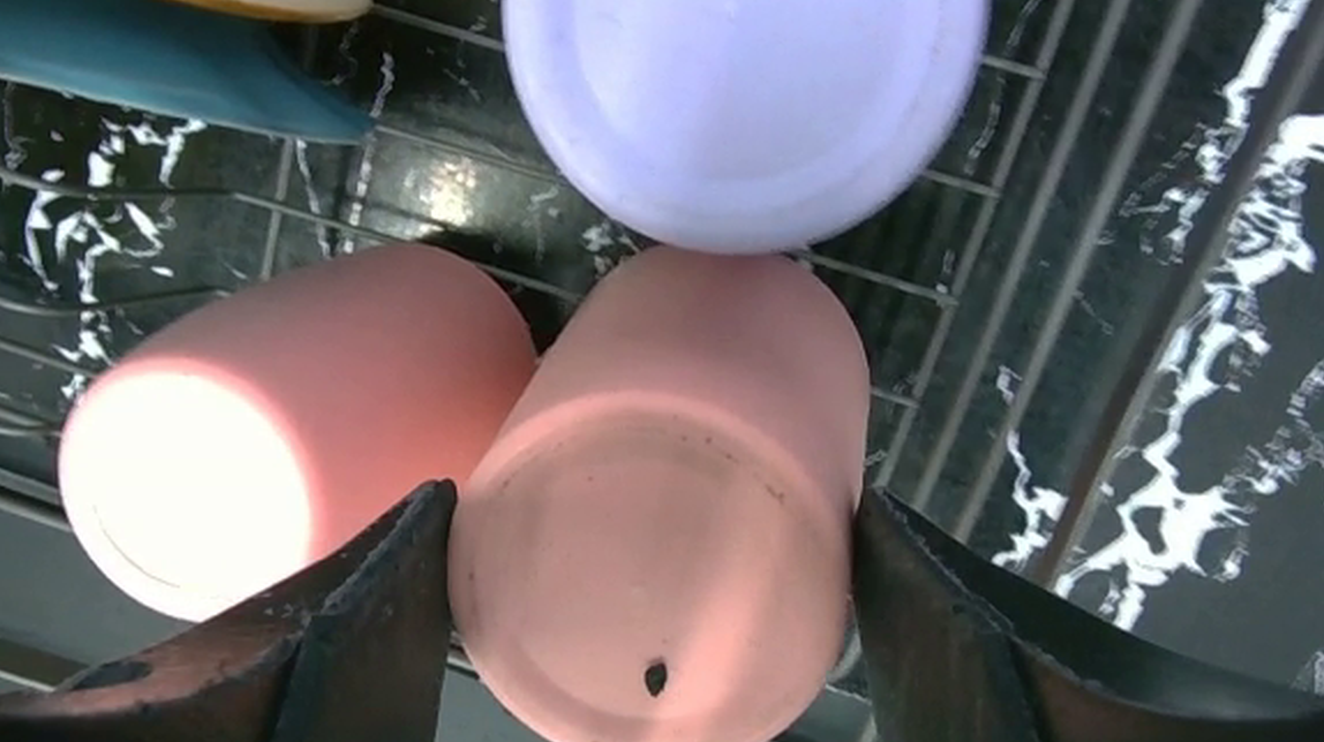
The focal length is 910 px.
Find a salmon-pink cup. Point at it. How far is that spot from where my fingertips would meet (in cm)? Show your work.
Where the fingertips would meet: pixel (658, 503), depth ≈ 14.9 cm
Salmon-pink cup: pixel (261, 427), depth ≈ 15.7 cm
Forward = object depth − fingertip depth = 15.7 − 14.9 = 0.8 cm
Right of the fingertips ≈ -6.9 cm
Down from the fingertips ≈ -1.2 cm
Distance = √(forward² + right² + down²) = √(0.8² + (-6.9)² + (-1.2)²) = 7.0 cm
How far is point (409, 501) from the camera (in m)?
0.132
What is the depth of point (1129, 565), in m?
0.279
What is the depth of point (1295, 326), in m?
0.254
